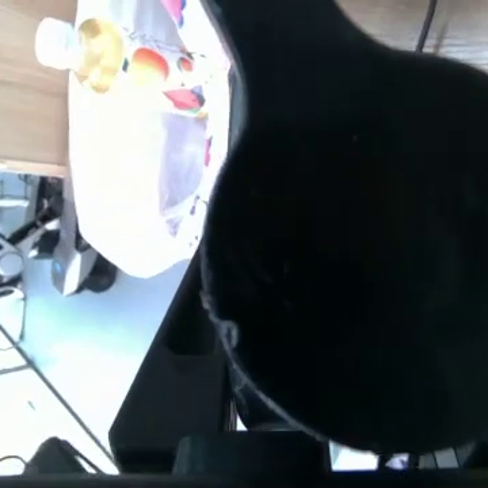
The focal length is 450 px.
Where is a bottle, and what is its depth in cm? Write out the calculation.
Location: (113, 60)
Edges: (115, 90), (130, 35)
Size in the image = sqrt((130 - 115)^2 + (90 - 35)^2) = 57 px
True size: about 5.2 cm
Distance = focal length * true size / size in the image = 450 * 5.2 / 57 = 41.1 cm
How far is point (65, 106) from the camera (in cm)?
76.0
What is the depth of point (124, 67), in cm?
41.1
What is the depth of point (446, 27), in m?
0.343
